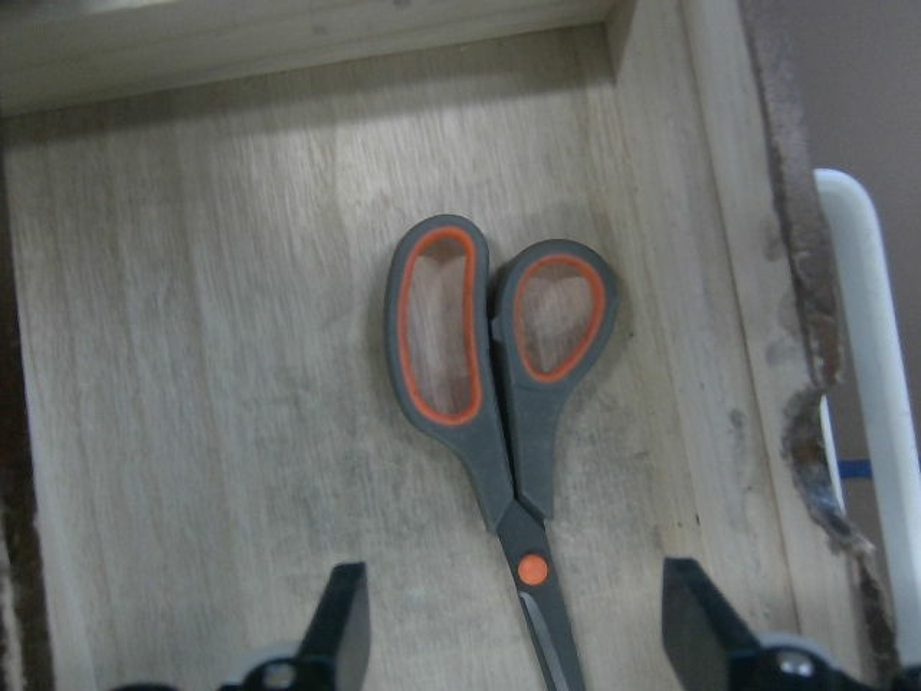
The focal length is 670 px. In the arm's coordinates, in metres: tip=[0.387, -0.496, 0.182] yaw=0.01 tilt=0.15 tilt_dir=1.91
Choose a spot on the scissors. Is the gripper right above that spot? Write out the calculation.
Scissors: pixel (449, 396)
Going straight down, the gripper lands at: (510, 529)
Error right in the picture ≈ -0.020 m
Error up in the picture ≈ 0.044 m
Picture right, in the arm's axes = (cos(yaw), sin(yaw)) = (cos(0.01), sin(0.01)) = (1.000, 0.010)
Picture up, in the arm's axes = (-sin(yaw), cos(yaw)) = (-0.010, 1.000)
Move = error right · picture right + error up · picture up = -0.020 · (1.000, 0.010) + 0.044 · (-0.010, 1.000) = (-0.020, 0.044) m
Target = tip + move = (0.387, -0.496) + (-0.020, 0.044) = (0.367, -0.452) m
Distance to move = √((-0.020)² + 0.044²) = 0.048 m
Lined up (within 0.02 m)? 0.048 ≥ 0.02, so no
